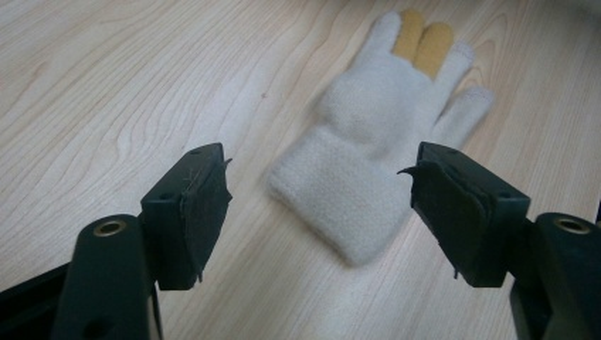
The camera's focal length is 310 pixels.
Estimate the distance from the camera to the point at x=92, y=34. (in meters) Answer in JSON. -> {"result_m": 0.204}
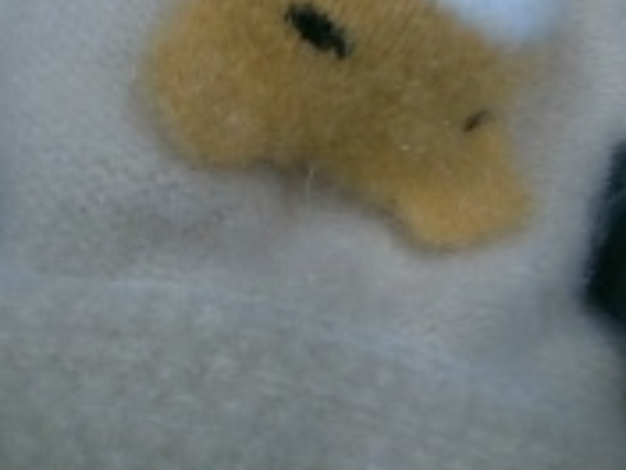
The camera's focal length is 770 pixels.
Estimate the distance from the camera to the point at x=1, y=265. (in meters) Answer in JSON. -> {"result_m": 0.078}
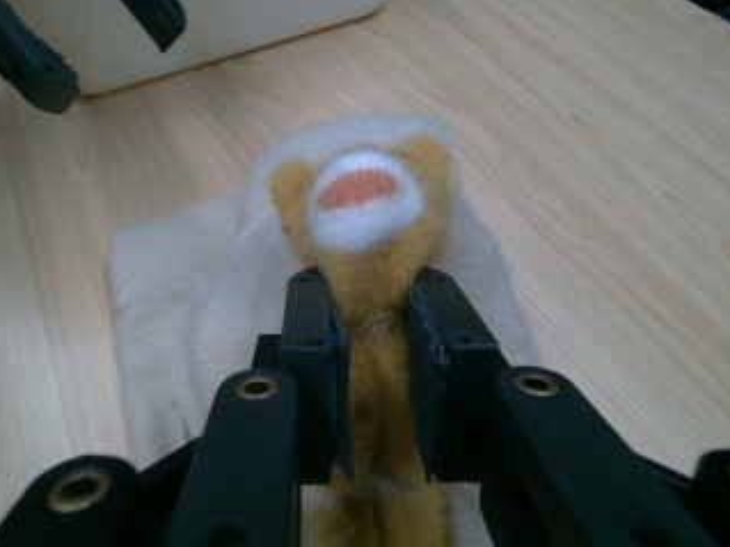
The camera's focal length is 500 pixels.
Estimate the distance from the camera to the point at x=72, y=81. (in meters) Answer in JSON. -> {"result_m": 0.178}
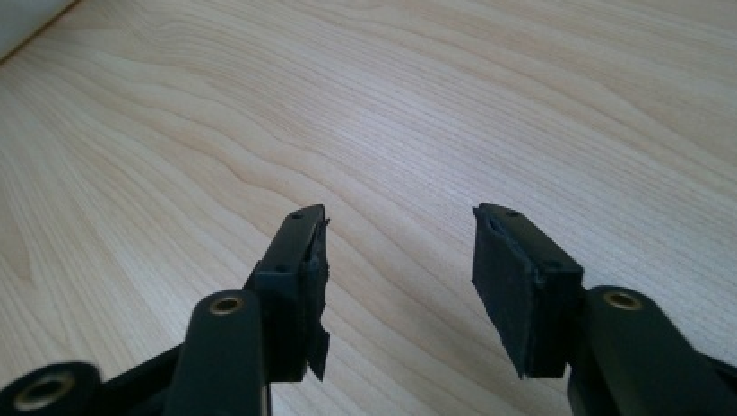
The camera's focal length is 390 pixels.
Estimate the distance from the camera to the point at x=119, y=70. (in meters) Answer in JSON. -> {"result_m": 0.260}
